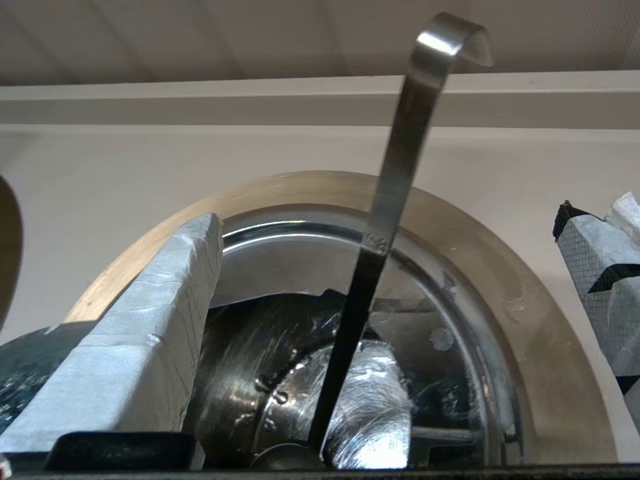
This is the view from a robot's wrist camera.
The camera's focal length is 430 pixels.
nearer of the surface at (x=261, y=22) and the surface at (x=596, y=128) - The surface at (x=596, y=128)
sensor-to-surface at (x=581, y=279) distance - 10.1 centimetres
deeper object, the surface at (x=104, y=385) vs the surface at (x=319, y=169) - The surface at (x=319, y=169)
